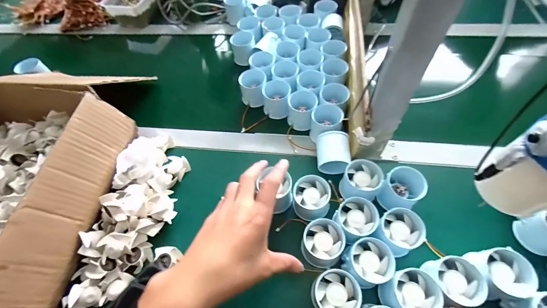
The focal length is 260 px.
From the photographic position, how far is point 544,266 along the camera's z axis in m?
0.338

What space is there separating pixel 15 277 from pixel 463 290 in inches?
20.15

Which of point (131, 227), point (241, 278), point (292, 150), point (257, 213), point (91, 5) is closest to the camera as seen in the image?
point (241, 278)

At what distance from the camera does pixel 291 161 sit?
436mm

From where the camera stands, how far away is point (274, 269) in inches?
10.75

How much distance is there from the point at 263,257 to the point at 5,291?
11.29 inches

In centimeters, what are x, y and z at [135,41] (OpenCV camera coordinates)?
(-41.3, -33.8, 76.8)

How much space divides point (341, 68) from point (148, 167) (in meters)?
0.400

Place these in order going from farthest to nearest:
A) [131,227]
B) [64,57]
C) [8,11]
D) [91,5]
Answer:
[64,57]
[8,11]
[91,5]
[131,227]

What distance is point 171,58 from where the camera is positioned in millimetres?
860

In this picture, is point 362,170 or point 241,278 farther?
point 362,170

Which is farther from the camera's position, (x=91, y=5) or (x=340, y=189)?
(x=91, y=5)

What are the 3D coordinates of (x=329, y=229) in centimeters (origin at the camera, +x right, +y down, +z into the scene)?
(7.4, 10.0, 34.1)

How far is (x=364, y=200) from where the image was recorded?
349 millimetres

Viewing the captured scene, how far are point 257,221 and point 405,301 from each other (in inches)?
7.68

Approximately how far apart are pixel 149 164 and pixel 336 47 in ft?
1.386

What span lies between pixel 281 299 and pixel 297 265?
72mm

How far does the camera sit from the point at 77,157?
13.73 inches

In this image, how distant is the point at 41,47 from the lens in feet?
2.965

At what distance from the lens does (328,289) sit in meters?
0.307

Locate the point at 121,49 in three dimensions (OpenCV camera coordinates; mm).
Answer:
(-577, -394, 969)

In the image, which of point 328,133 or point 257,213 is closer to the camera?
point 257,213

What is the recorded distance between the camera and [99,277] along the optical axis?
13.61 inches
